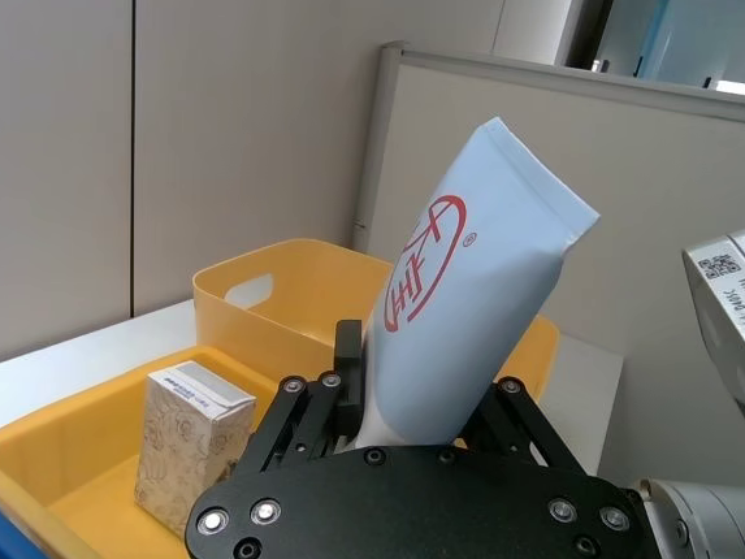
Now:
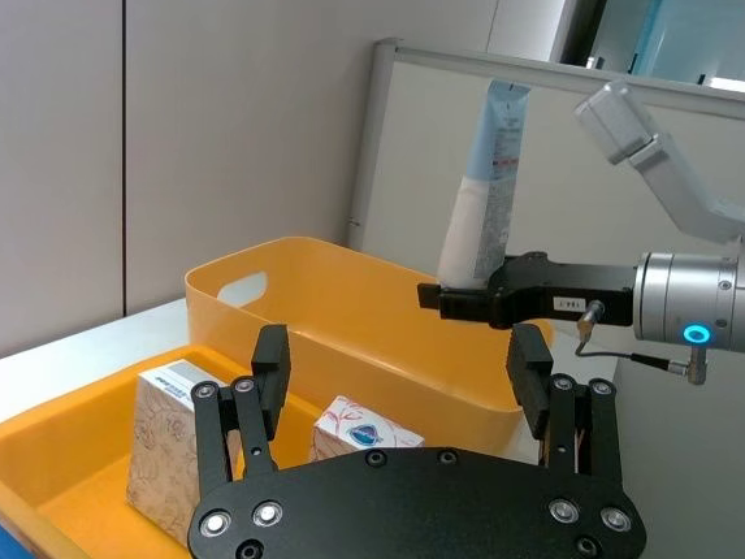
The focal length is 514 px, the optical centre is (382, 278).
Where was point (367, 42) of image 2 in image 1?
[373, 45]
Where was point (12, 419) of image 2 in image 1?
[22, 418]
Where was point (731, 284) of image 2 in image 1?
moved
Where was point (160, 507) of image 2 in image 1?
[168, 507]
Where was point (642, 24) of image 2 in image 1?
[648, 26]
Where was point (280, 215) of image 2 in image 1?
[286, 217]
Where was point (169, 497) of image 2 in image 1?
[177, 497]
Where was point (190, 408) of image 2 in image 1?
[198, 409]
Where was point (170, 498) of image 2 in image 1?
[178, 498]
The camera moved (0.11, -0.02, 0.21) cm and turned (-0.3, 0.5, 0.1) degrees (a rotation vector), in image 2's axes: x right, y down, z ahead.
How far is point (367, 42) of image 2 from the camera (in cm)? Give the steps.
In image 1: (373, 45)
Lens distortion: small
With the camera's turn undone = (373, 45) rotated by (0.3, -0.5, -0.1) degrees = (368, 42)
Parallax in x = 368 - 367 = 1 px, too small to triangulate
Depth ≈ 71.6 cm
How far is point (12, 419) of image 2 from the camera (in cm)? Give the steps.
In image 1: (22, 418)
Lens distortion: small
With the camera's turn undone = (22, 418) rotated by (0.3, -0.5, -0.1) degrees = (16, 417)
Parallax in x = 16 - 12 = 4 px, too small to triangulate
Depth ≈ 28.9 cm
